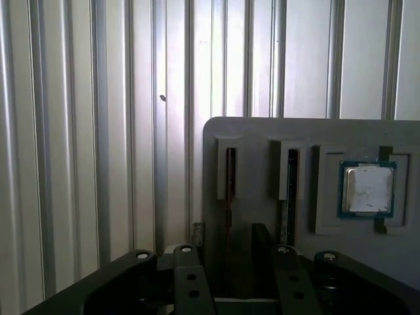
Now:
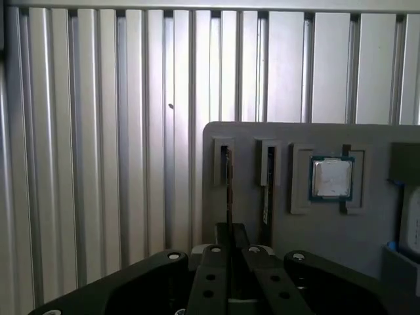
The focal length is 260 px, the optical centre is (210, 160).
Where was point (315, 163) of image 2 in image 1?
[347, 170]
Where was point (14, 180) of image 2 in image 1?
out of view
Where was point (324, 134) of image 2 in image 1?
[357, 134]
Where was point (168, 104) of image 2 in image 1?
[160, 96]
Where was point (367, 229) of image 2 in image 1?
[410, 253]
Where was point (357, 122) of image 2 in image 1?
[396, 118]
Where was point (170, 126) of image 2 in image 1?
[161, 121]
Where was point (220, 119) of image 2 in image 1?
[224, 115]
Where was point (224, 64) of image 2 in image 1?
[229, 45]
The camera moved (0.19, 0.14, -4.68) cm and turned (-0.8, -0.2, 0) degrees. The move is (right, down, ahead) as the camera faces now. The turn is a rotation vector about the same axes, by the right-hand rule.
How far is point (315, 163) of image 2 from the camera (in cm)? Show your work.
In image 1: (347, 170)
Lens distortion: small
Corrected for the turn = (347, 170) rotated by (0.8, 0.2, 0) degrees = (348, 166)
Disparity in x = 348 - 315 = 33 px
Pixels from centre = 348 - 210 = 138 px
Depth = (focal length × move right - pixels from centre × move ahead) / disparity = (260 × 0.19 - 138 × (-4.68)) / 33 = (49.4 - (-645.84)) / 33 = 695.24 / 33 = 21.1 cm
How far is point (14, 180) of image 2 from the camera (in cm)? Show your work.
In image 1: out of view, so can't triangulate
Estimated depth ≈ 22.4 cm
